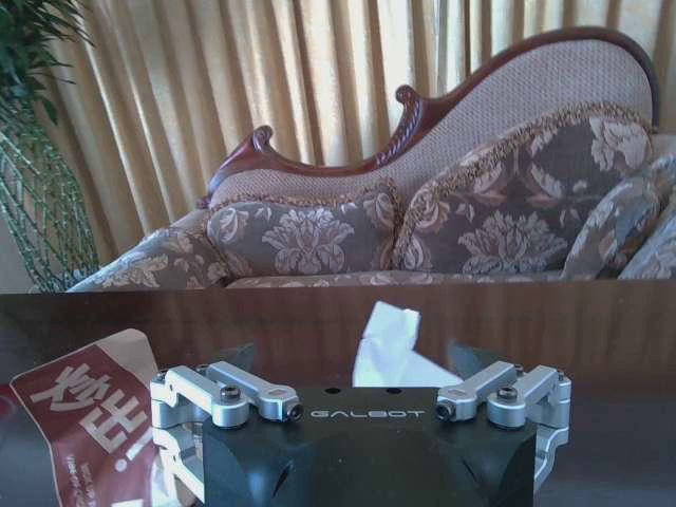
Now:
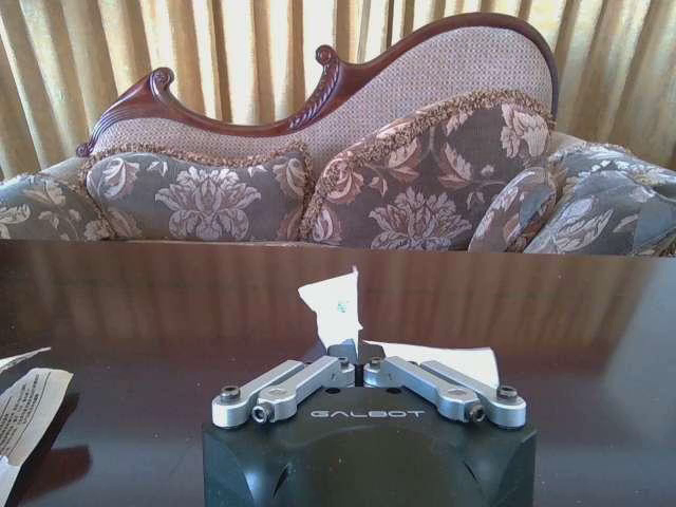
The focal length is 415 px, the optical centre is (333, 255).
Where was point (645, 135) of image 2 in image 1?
out of view
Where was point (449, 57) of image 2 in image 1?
[529, 78]
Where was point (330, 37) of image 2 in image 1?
[409, 73]
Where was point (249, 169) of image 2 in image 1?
[342, 207]
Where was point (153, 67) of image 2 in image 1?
[255, 125]
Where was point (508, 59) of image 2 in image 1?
[594, 70]
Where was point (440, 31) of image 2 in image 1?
[518, 53]
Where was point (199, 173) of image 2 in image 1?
[298, 215]
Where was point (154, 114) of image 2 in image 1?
[258, 166]
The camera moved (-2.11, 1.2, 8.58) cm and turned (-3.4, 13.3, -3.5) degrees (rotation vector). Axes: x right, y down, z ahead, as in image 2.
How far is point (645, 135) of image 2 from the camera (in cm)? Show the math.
In image 1: out of view, so can't triangulate
Depth ≈ 202.5 cm
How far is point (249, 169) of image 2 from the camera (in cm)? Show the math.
In image 1: (342, 207)
Lens distortion: small
With the camera's turn undone = (342, 207) rotated by (3.4, -13.3, 3.5) degrees = (248, 178)
Disparity in y = 178 - 169 = 9 px, too small to triangulate
Depth ≈ 130.6 cm
